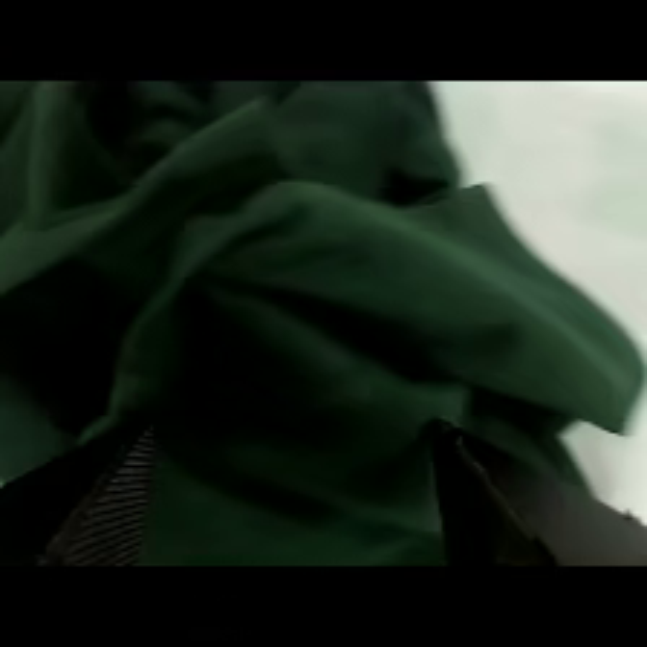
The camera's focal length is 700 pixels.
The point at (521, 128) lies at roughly 26 cm from the camera.
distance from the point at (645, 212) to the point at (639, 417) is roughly 8 cm
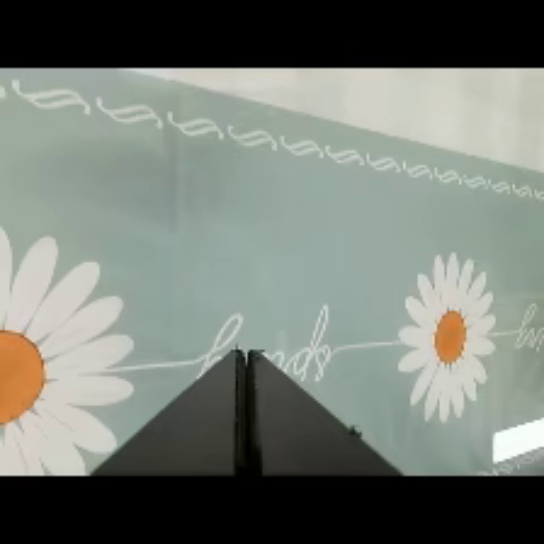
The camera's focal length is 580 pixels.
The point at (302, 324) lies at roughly 33 cm from the camera.
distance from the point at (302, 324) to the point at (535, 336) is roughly 28 cm
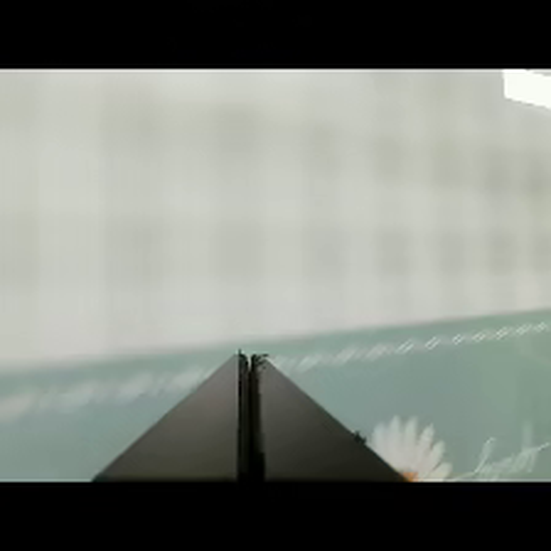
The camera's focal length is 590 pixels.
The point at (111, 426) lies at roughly 35 cm from the camera.
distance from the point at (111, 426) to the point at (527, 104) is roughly 58 cm
